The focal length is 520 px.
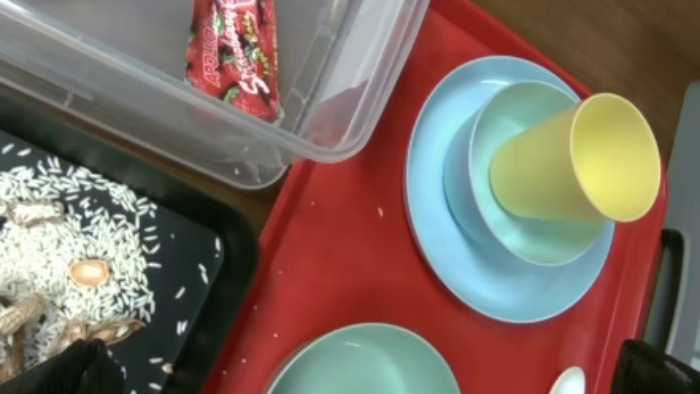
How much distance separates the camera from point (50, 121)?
0.243 metres

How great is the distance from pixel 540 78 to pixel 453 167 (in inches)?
4.42

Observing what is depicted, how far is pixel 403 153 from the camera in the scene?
346 millimetres

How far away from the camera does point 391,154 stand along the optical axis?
342 millimetres

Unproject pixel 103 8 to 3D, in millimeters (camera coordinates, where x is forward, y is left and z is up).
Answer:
(281, 134, 103)

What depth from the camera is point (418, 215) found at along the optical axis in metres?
0.333

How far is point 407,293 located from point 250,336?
0.104m

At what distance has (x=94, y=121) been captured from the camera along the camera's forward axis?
270 millimetres

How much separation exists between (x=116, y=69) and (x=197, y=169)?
10.1 cm

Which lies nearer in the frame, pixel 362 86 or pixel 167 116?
pixel 362 86

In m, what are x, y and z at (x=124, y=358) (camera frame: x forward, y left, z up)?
(0.269, 0.115, -0.082)

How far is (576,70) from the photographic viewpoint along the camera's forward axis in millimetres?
424

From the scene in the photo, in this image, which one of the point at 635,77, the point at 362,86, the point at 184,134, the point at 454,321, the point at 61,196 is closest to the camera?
the point at 362,86

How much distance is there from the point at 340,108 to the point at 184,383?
0.161 m

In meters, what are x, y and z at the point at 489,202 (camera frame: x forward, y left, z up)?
(0.357, -0.098, -0.004)

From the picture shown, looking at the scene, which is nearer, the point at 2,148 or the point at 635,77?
the point at 2,148

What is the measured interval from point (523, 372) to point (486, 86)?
205mm

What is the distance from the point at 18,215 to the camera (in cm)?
25.4

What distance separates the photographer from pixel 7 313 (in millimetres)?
232

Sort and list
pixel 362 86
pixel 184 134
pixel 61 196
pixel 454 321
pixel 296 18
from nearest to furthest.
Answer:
pixel 362 86 < pixel 61 196 < pixel 184 134 < pixel 296 18 < pixel 454 321

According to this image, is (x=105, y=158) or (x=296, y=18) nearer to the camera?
(x=105, y=158)

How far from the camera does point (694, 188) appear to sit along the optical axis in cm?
42.5

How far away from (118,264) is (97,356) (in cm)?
19.6
